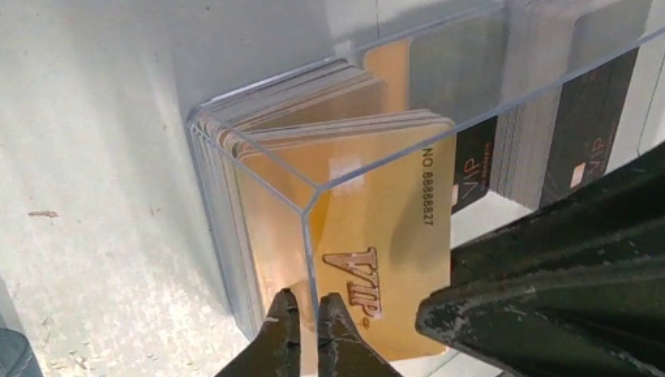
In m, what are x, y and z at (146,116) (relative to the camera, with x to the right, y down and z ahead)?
(-0.051, -0.020, 0.156)

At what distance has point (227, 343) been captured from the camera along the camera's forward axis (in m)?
0.21

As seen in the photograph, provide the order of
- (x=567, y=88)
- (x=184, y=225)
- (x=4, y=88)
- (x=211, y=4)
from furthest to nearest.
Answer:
1. (x=567, y=88)
2. (x=184, y=225)
3. (x=211, y=4)
4. (x=4, y=88)

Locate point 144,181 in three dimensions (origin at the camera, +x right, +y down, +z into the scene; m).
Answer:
(-0.055, -0.002, 0.163)

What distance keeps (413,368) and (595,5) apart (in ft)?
0.67

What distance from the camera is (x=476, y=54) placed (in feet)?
0.74

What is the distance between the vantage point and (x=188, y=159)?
0.17 m

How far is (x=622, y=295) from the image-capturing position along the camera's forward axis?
0.13 meters

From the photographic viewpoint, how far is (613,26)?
22.1cm

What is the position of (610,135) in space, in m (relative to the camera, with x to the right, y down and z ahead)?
(0.129, -0.024, 0.265)

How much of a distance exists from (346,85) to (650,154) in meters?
0.09

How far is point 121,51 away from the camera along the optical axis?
5.69 inches

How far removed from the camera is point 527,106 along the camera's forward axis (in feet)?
0.78

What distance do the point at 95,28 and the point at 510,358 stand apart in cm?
13.7

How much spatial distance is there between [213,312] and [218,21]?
10.1 centimetres

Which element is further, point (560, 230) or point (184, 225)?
point (184, 225)

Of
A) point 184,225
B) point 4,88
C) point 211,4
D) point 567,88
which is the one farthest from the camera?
point 567,88

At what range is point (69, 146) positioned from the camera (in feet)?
0.48

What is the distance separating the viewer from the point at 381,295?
16.5 centimetres

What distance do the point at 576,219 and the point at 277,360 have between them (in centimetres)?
9.0

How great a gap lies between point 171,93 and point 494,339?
0.11m

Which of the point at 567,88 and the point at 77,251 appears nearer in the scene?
the point at 77,251

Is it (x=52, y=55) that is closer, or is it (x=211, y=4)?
(x=52, y=55)
